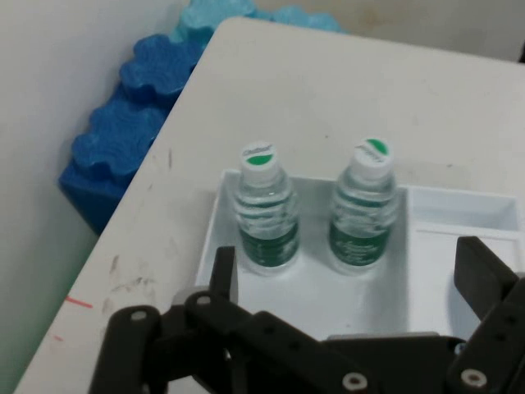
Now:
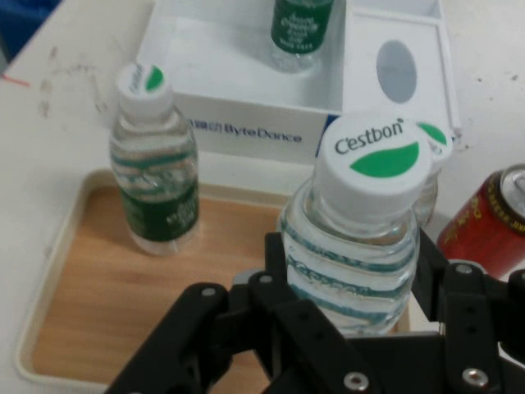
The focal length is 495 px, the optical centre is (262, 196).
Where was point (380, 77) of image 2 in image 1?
[449, 315]
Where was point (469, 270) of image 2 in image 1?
out of view
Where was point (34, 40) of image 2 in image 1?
[97, 249]
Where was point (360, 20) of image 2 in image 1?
[425, 237]
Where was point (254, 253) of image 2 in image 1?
out of view
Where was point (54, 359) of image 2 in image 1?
out of view
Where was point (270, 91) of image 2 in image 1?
[329, 301]
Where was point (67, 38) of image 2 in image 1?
[128, 245]
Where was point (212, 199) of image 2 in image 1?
out of view
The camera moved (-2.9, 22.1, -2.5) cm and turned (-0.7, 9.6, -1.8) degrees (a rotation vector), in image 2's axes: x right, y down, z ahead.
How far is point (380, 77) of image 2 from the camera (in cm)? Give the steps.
Same point in image 1: (449, 315)
Lens distortion: small
With the camera's turn undone = (449, 315) rotated by (0.7, -9.6, 1.8) degrees = (355, 308)
Disparity in y = 308 - 77 = 231 px
Pixels from centre = 308 - 196 = 112 px
Depth = (focal length * move down - pixels from centre * move ahead) / disparity = (495 * 22.1 - 112 * (-2.5)) / 231 = (10939.5 - (-280)) / 231 = 11219.5 / 231 = 48.6 cm
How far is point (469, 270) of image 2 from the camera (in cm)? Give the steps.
Same point in image 1: out of view, so can't triangulate
Depth ~ 15.9 cm
